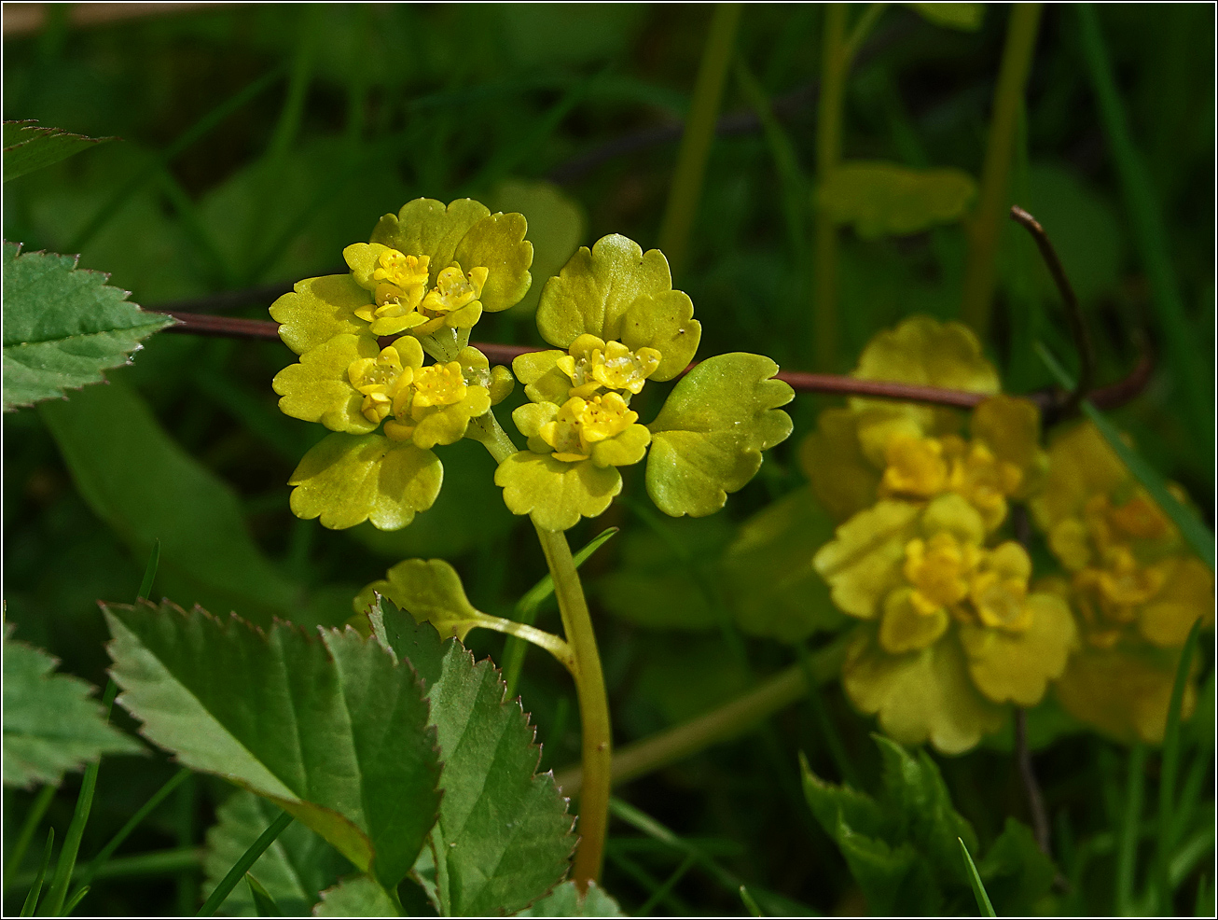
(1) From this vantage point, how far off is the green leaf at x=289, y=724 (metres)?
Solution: 0.123 m
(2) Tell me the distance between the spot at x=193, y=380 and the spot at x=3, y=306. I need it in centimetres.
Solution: 8.1 cm
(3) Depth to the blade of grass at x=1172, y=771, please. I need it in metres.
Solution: 0.152 m
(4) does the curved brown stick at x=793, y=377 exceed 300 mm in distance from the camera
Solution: no
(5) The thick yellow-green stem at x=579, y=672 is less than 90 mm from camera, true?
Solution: no
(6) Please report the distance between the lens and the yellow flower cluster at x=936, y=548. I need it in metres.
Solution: 0.157 m
